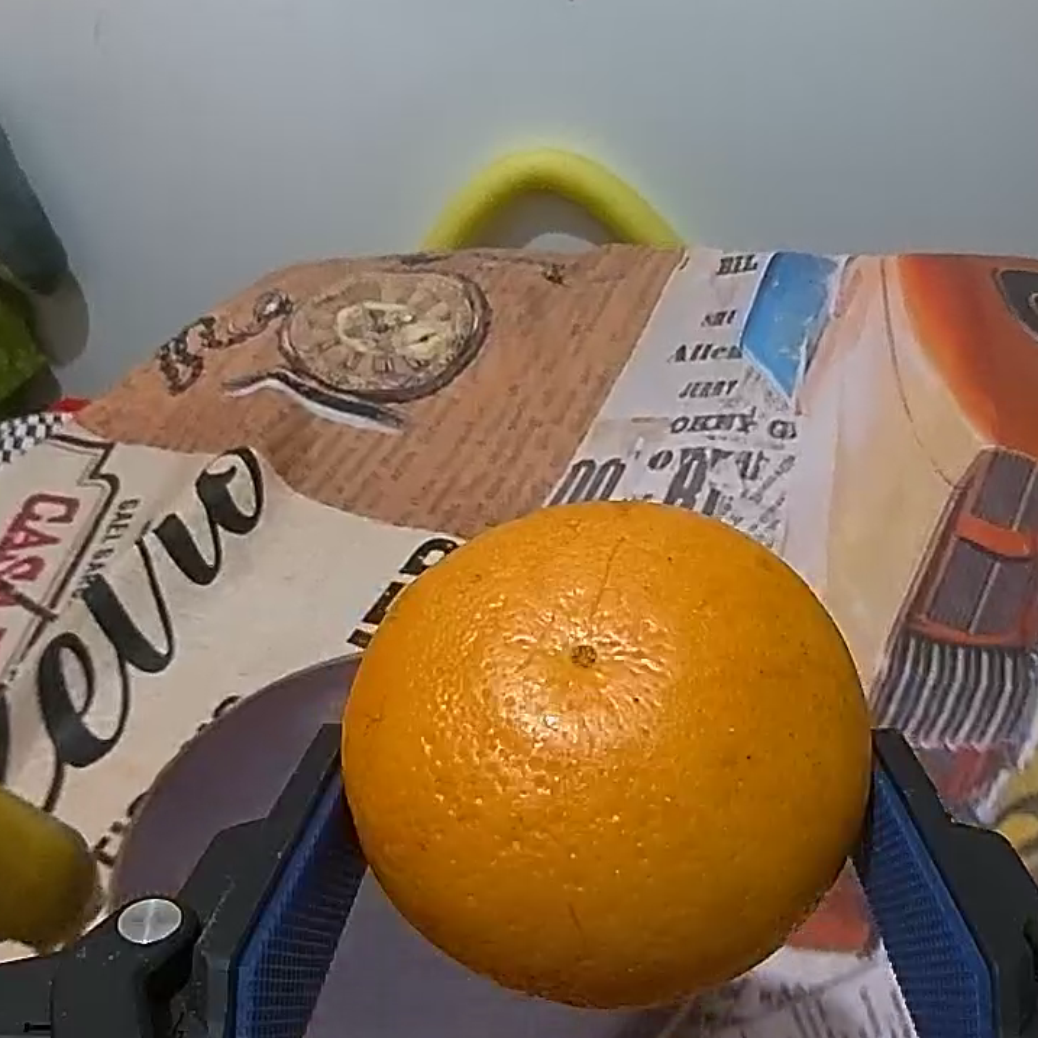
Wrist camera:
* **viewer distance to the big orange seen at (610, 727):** 0.087 metres
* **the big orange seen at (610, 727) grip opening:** 0.059 metres
